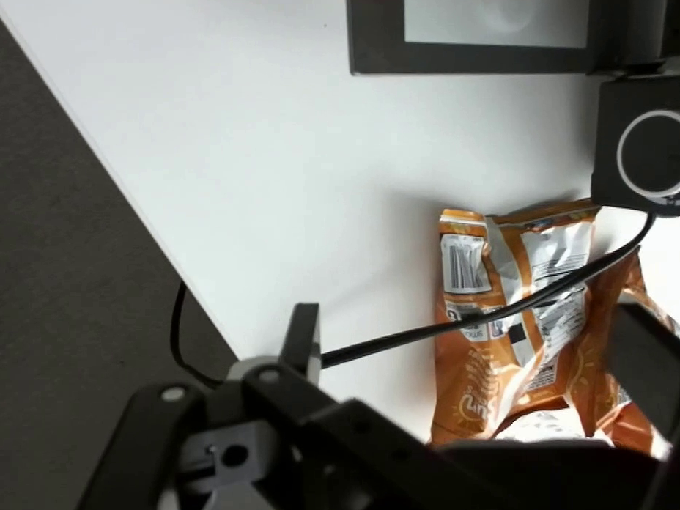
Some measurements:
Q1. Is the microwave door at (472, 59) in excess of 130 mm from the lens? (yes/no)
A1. yes

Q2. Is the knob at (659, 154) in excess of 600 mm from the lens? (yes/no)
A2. no

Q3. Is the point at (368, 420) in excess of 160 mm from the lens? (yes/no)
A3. no

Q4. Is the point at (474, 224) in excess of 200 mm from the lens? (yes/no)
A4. yes

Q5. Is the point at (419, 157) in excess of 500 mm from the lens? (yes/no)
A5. no

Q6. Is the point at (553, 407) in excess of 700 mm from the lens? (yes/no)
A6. no

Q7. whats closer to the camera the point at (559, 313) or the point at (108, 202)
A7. the point at (559, 313)

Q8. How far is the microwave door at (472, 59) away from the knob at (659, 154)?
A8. 110 mm

